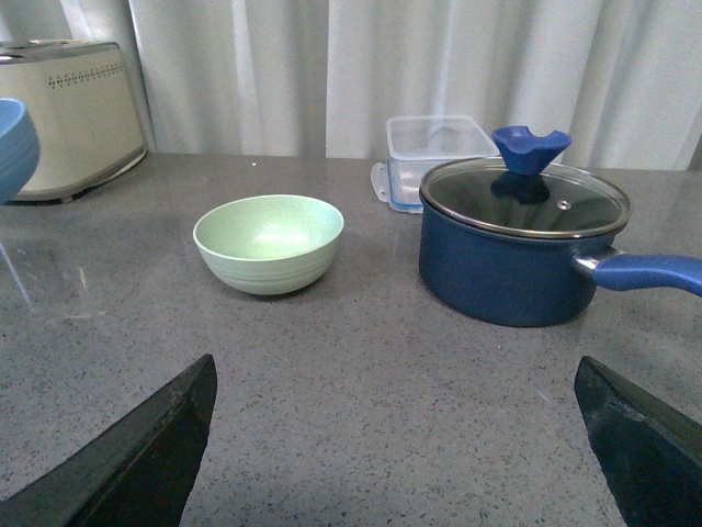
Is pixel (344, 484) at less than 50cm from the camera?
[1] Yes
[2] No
[1] Yes
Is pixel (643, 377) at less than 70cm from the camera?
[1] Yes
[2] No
[1] Yes
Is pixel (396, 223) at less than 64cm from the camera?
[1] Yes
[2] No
[1] Yes
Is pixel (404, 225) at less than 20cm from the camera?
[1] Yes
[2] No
[2] No
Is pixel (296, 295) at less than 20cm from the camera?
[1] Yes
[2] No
[2] No
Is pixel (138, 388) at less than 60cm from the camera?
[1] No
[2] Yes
[2] Yes
